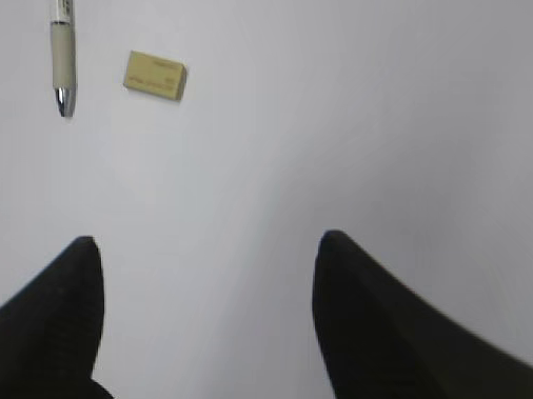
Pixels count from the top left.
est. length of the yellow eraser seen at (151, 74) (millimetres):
33
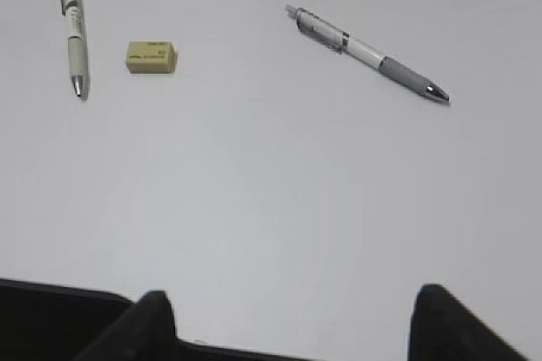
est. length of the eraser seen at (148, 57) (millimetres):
35
